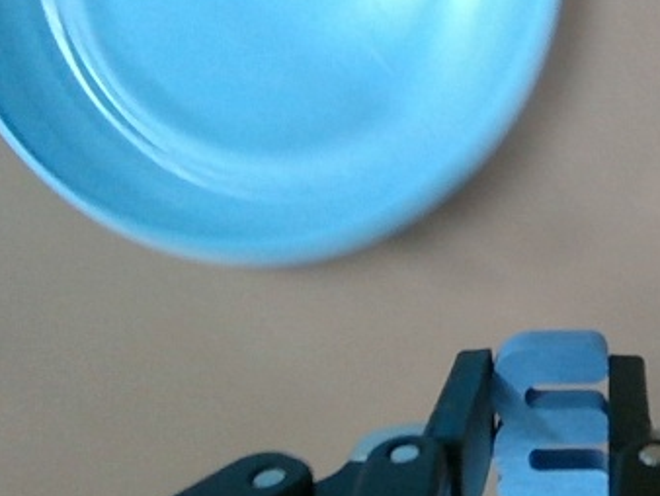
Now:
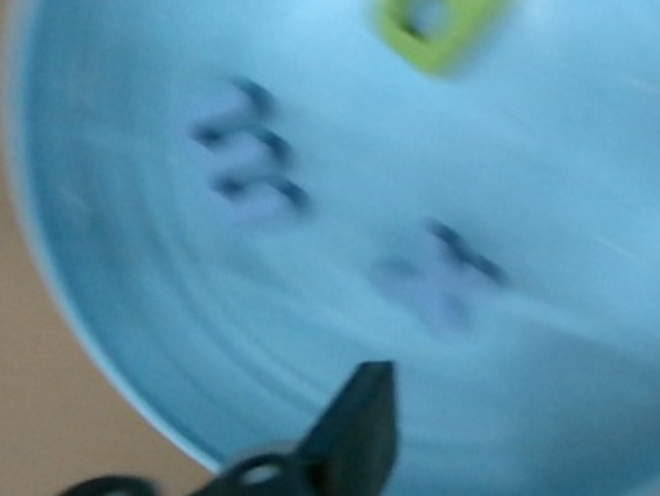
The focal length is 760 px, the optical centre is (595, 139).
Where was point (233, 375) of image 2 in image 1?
[50, 84]
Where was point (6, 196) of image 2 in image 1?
out of view
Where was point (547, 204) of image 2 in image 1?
[332, 9]
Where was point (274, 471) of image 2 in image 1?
on the gripper
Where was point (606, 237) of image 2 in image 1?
[370, 45]
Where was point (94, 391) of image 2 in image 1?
out of view
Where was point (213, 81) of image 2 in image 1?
out of view
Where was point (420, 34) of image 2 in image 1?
out of view
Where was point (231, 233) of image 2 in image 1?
out of view
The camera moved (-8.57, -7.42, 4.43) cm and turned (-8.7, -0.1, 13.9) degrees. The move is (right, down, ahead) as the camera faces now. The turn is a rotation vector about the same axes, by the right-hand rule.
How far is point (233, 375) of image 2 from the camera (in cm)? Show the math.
In image 1: (50, 84)
Lens distortion: too large to triangulate
Estimated depth ≈ 20.0 cm
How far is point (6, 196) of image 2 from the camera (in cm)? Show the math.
In image 1: out of view, so can't triangulate
Estimated depth ≈ 20.6 cm
